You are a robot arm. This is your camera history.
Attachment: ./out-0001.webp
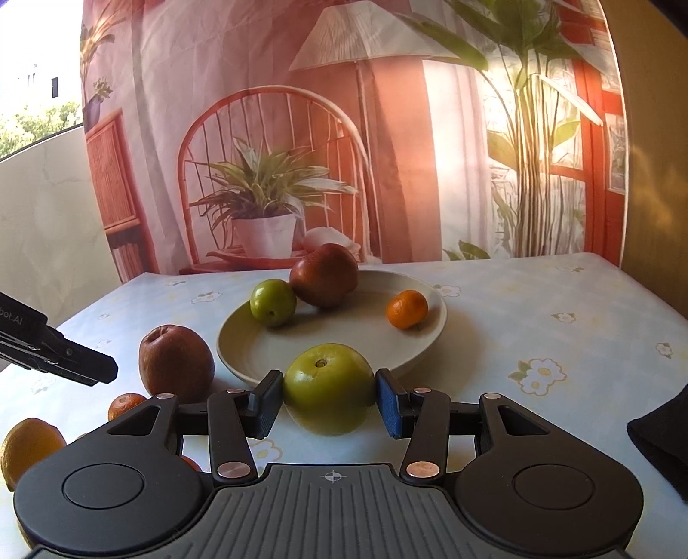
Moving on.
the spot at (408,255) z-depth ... 22.3in
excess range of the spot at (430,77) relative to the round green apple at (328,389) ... 11.0in
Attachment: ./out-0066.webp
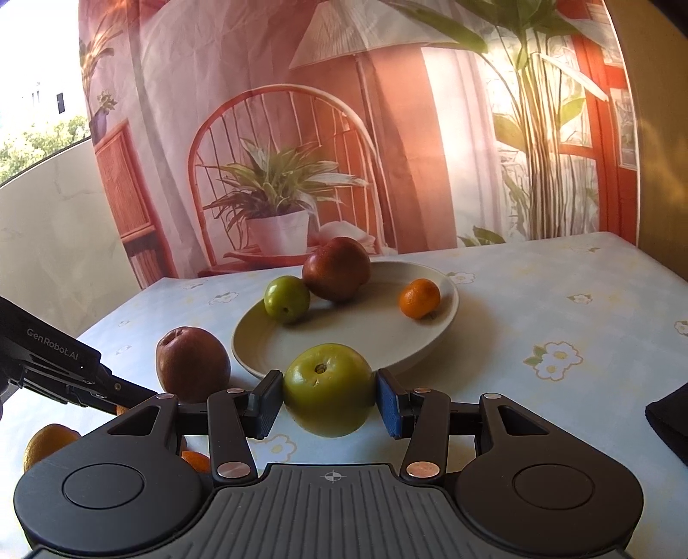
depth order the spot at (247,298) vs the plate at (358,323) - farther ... the spot at (247,298)
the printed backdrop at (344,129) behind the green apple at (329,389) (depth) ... 14.1in
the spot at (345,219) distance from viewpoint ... 22.1in
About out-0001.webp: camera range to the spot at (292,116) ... 19.1in
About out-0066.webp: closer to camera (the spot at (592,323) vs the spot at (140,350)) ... the spot at (592,323)
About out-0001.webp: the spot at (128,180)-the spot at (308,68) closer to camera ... the spot at (308,68)
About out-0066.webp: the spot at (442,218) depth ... 20.5in
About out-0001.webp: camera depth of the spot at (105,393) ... 9.6in
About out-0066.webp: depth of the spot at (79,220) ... 31.8in
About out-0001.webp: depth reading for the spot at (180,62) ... 18.4in
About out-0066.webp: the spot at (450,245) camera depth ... 21.3in
